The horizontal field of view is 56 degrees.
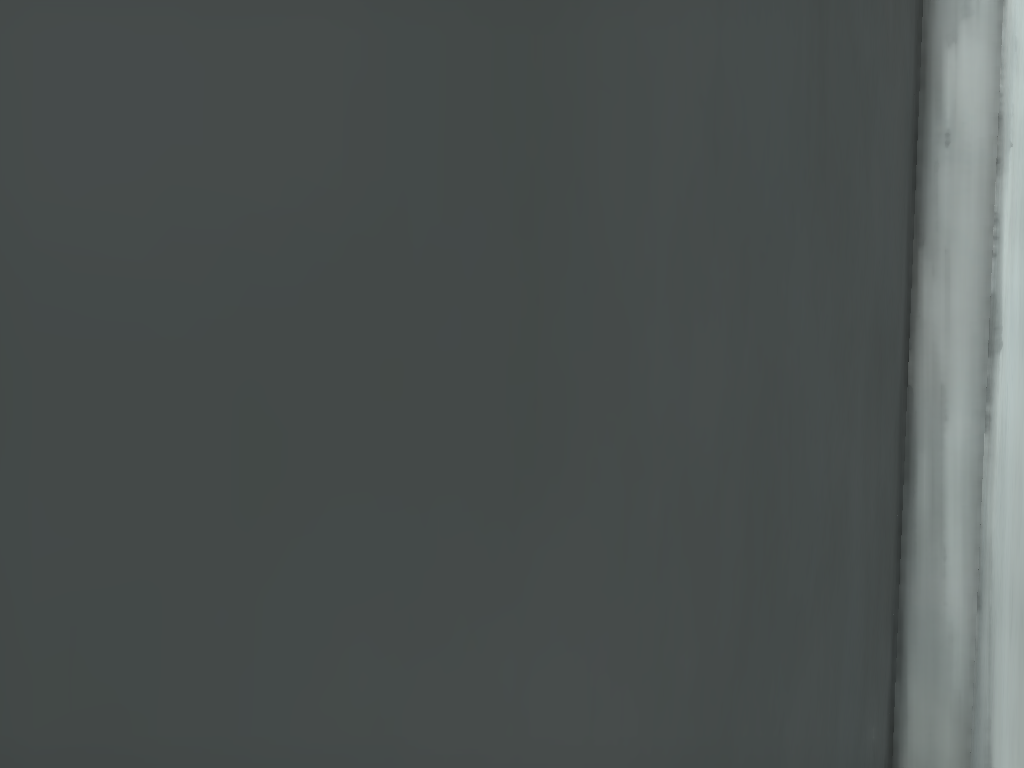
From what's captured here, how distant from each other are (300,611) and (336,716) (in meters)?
0.031

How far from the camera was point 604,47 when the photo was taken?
0.356 m

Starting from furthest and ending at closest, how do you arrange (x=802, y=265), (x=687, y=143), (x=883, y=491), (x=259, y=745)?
(x=883, y=491), (x=802, y=265), (x=687, y=143), (x=259, y=745)

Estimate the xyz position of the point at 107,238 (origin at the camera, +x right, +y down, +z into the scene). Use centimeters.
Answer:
(-6.6, -2.4, 15.7)

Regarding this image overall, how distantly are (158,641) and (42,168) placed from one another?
0.271 feet

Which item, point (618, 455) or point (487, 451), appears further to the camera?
point (618, 455)

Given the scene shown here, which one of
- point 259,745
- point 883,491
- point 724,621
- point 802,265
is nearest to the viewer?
point 259,745

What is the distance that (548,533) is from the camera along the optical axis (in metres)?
0.326

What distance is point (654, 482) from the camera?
43.3 cm

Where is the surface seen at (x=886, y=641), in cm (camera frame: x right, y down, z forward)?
(69.2, 47.6, 177.0)

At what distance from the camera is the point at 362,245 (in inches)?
8.72

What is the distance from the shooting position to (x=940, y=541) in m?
2.011

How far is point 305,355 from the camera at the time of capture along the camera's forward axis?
0.204 meters

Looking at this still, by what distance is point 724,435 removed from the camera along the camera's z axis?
0.552m

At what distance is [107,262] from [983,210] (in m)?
2.104

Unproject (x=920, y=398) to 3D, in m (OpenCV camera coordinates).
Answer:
(0.862, 0.031, 2.021)

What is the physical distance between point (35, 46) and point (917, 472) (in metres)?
2.114

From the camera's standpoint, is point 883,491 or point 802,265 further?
point 883,491

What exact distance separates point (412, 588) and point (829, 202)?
0.754m

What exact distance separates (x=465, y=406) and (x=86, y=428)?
0.128 meters

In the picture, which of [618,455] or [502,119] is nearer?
[502,119]

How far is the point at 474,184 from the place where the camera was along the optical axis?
269mm

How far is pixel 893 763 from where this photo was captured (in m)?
2.063
